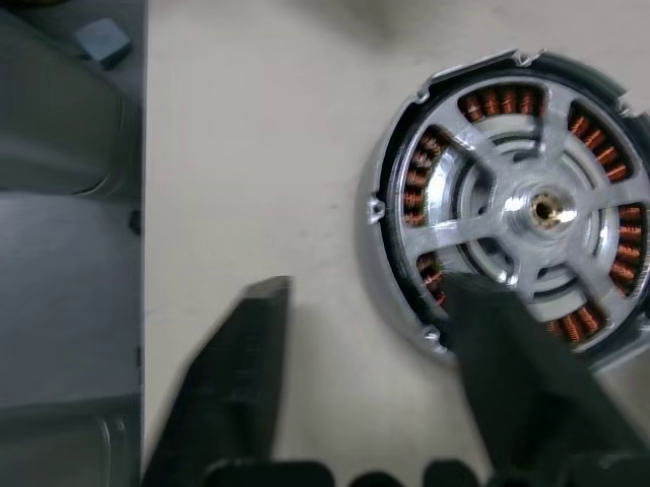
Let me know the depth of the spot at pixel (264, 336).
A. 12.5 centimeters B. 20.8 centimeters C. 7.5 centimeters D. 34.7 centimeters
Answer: C
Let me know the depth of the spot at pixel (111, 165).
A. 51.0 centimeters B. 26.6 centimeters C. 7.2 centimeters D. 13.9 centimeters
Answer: B
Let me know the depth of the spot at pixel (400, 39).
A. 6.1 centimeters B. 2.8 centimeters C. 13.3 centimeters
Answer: C
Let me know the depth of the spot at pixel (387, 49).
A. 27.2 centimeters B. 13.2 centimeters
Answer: B
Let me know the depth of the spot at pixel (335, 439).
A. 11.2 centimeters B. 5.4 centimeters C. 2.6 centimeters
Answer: A
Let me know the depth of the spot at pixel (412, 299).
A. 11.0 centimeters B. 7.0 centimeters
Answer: A
